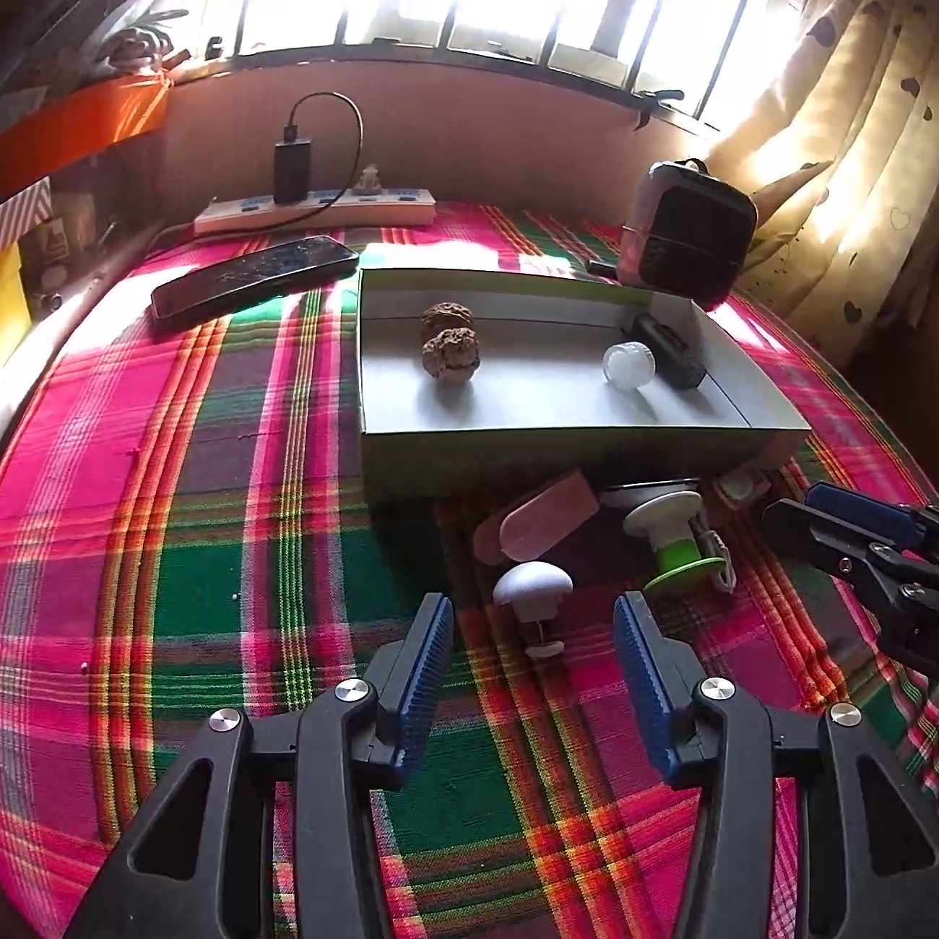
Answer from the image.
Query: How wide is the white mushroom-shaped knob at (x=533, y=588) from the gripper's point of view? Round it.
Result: Approximately 2 cm.
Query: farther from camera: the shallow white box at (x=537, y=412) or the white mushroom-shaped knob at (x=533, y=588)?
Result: That's the shallow white box.
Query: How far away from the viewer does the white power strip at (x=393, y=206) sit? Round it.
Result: Around 36 cm.
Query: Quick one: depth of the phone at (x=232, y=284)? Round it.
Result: The camera is 23 cm from the phone at (x=232, y=284).
